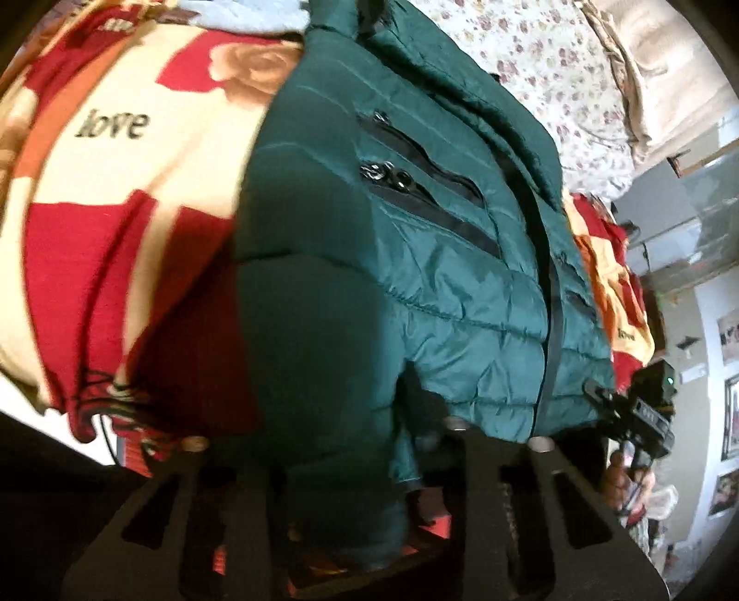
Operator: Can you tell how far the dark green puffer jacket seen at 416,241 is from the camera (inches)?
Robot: 4.6 inches
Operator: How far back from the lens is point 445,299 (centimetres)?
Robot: 12.2 centimetres
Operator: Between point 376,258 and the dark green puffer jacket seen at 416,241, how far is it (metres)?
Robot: 0.027 metres
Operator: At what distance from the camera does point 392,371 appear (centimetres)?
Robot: 9.1 centimetres
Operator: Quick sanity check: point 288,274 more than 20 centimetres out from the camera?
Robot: no
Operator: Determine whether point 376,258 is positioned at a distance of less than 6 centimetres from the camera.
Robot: no
